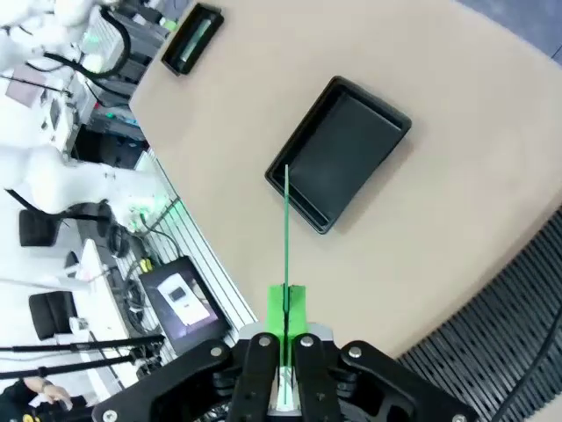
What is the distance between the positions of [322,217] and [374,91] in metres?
0.200

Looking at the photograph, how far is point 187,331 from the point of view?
2.257ft

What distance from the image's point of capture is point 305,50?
49.2 cm

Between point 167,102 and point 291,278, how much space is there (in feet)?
1.777

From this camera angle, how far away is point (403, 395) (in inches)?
3.03

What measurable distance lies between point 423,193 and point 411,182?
0.88 inches

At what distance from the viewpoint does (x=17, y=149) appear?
582 mm

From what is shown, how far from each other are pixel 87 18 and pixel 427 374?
0.971m

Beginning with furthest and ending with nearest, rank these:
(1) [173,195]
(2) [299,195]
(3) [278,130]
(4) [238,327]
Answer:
1. (1) [173,195]
2. (4) [238,327]
3. (3) [278,130]
4. (2) [299,195]

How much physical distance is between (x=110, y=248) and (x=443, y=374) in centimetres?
113.7

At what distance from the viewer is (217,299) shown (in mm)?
757

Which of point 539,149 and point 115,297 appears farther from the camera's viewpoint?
point 115,297

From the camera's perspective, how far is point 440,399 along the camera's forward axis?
0.234 ft

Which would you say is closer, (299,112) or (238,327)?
(299,112)

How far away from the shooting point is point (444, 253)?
1.151ft

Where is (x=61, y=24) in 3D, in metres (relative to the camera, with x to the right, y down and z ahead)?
(-0.533, -0.472, 0.514)

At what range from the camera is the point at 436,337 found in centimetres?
32.5

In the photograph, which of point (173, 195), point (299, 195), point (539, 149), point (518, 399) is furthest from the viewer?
point (173, 195)

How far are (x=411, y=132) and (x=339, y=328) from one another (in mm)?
289

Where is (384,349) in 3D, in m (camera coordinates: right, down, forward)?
(0.138, 0.175, 0.383)

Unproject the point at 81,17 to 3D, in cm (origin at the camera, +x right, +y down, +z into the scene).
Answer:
(-47.7, -48.2, 52.5)

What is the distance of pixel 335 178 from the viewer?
44.2 cm

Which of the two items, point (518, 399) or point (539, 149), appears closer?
point (518, 399)
